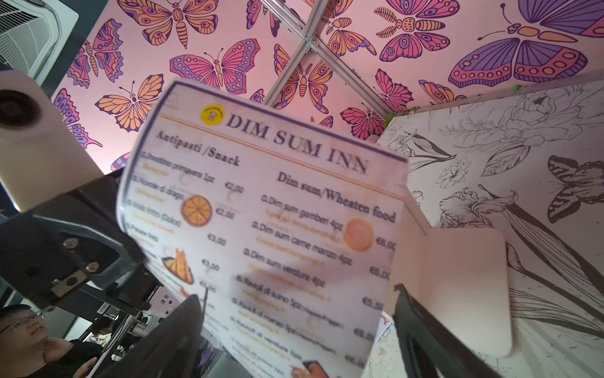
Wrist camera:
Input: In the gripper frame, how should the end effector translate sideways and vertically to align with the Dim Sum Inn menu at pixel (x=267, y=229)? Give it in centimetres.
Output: left 1.3 centimetres, up 3.1 centimetres
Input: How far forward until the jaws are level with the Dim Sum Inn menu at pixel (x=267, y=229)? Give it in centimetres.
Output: around 1.1 centimetres
